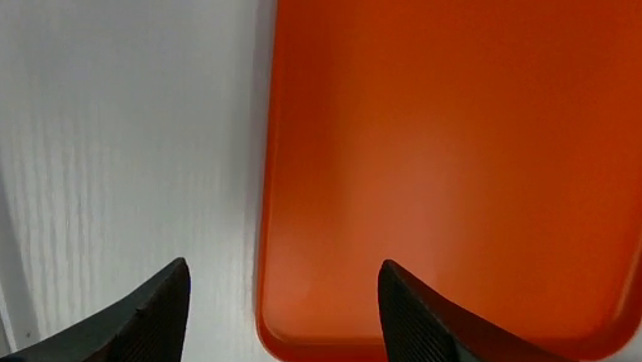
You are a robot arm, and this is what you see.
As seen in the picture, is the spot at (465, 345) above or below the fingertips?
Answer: Below.
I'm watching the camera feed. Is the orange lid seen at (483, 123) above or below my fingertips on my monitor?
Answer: Above.
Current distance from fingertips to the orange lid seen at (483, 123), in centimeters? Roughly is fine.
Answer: 11 centimeters.
